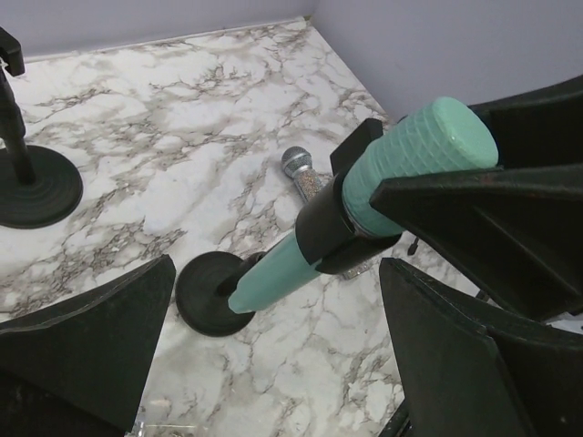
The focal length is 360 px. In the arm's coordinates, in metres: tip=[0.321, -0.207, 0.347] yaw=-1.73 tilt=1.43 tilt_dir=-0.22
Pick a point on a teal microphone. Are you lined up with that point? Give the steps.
Teal microphone: at (442, 138)
Where the gripper would land if lowered vertically: (172, 375)
Error right in the image ≈ 0.039 m
Error up in the image ≈ 0.034 m
Image right, in the arm's axes = (cos(yaw), sin(yaw)) = (cos(-1.73), sin(-1.73)) = (-0.159, -0.987)
Image up, in the arm's axes = (-sin(yaw), cos(yaw)) = (0.987, -0.159)
Move = error right × image right + error up × image up = 0.039 × (-0.159, -0.987) + 0.034 × (0.987, -0.159) = (0.027, -0.044) m
New position = tip + move = (0.321, -0.207) + (0.027, -0.044) = (0.348, -0.251) m
Distance to move = √(0.027² + (-0.044)²) = 0.052 m
Lined up (within 0.02 m)? 0.052 ≥ 0.02, so no
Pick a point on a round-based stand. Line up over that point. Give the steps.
Round-based stand: at (43, 202)
Where the gripper would land if lowered vertically: (172, 375)
Error right in the image ≈ -0.180 m
Error up in the image ≈ 0.174 m
Image right, in the arm's axes = (cos(yaw), sin(yaw)) = (cos(-1.73), sin(-1.73)) = (-0.159, -0.987)
Image up, in the arm's axes = (-sin(yaw), cos(yaw)) = (0.987, -0.159)
Move = error right × image right + error up × image up = -0.180 × (-0.159, -0.987) + 0.174 × (0.987, -0.159) = (0.200, 0.150) m
New position = tip + move = (0.321, -0.207) + (0.200, 0.150) = (0.521, -0.057) m
Distance to move = √(0.200² + 0.150²) = 0.250 m
Lined up before the move (within 0.02 m)? 0.250 ≥ 0.02, so no
